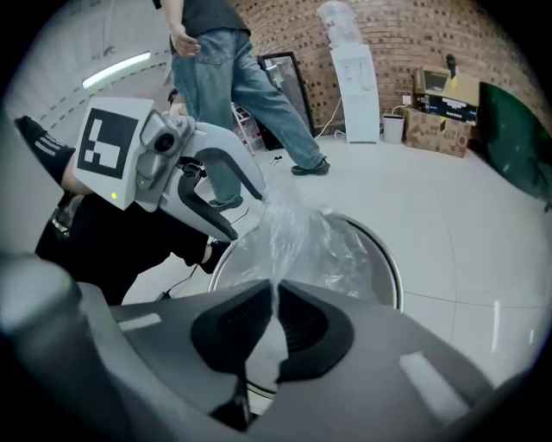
### How do the surface at 364,116 and the surface at 319,132 compare, which is closer to the camera?
surface at 364,116

### Estimate the true distance between the surface at 212,224 and the surface at 384,133. (Unit: centimetres)
150.9

### How much farther than the surface at 212,224 is the surface at 384,133 from the camera in centimetres?
73.5

### Okay, the surface at 178,169 versus the surface at 379,245: which one's closer to the camera?
surface at 178,169

### Tell me the distance from the viewpoint to the surface at 227,269. (Unit: centimetres)
19.7

### What distance is there between the surface at 364,116 and the surface at 227,269 in centimetres?
138.8

